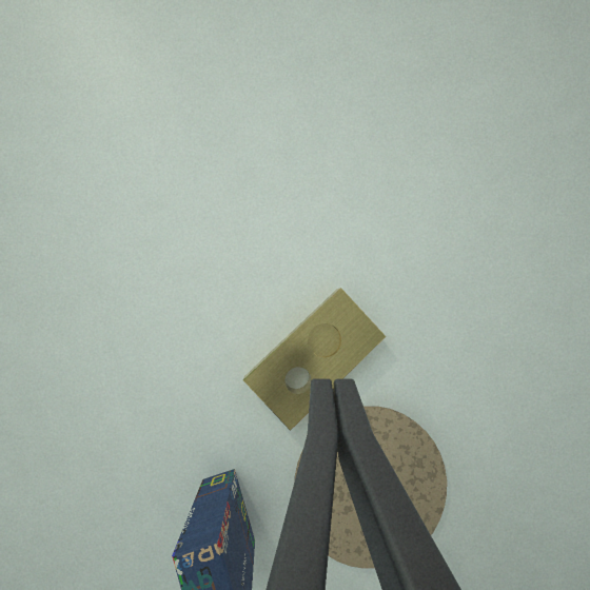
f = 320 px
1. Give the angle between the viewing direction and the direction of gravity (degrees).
About 5°.
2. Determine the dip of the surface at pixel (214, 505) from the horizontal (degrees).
About 90°.
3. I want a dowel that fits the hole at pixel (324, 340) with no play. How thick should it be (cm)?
About 1.9 cm.
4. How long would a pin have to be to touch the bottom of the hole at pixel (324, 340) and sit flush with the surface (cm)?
About 0.4 cm.
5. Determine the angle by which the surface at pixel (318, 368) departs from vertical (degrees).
About 90°.
